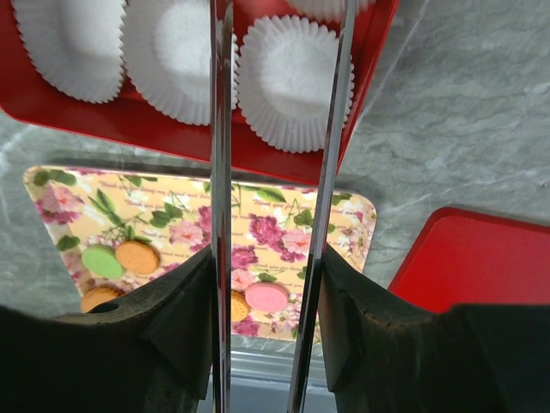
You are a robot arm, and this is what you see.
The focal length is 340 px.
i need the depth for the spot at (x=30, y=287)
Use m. Depth: 0.405 metres.
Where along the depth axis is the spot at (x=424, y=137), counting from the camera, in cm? 24.2 centimetres from the camera.
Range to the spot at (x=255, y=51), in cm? The spot at (x=255, y=51) sits about 19.9 centimetres away.
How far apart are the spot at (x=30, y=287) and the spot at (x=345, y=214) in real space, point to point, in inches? ~15.3 inches
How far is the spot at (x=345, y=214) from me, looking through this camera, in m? That's 0.287 metres.
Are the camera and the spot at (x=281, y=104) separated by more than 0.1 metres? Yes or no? Yes.
